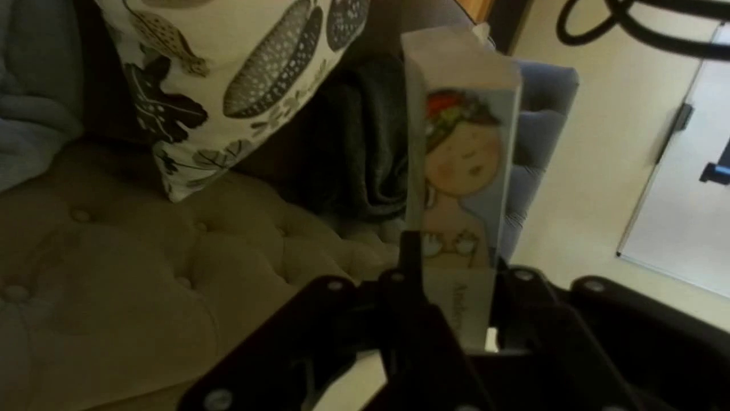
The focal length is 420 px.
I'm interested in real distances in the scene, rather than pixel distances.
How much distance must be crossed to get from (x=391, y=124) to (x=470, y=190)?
2.343 ft

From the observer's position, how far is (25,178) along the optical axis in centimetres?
42.2

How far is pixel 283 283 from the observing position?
598 millimetres

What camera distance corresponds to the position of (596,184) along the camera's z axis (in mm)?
2253

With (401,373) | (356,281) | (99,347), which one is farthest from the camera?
(356,281)

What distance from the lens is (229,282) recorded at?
0.523 meters

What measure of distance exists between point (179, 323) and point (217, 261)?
0.126m

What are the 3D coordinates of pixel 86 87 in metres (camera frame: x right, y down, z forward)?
(-0.344, -0.149, 0.512)

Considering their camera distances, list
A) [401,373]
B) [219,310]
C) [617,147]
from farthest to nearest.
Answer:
[617,147] > [219,310] > [401,373]

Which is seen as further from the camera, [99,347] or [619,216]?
[619,216]

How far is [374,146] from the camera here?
785mm

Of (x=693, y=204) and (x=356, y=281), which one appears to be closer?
(x=356, y=281)

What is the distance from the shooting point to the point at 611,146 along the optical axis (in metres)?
2.201

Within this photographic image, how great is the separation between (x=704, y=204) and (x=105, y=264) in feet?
8.011

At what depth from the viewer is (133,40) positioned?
15.07 inches

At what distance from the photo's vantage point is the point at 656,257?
6.902ft

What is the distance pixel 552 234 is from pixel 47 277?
241.1 centimetres

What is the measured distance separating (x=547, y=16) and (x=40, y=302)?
2.551 meters

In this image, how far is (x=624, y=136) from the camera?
2.168m

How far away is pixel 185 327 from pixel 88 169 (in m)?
0.244

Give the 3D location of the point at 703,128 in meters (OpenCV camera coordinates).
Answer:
(1.589, -0.383, 1.992)

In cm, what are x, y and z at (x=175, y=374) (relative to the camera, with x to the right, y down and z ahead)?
(-17.6, 15.1, 38.2)

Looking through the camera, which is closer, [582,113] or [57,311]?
[57,311]
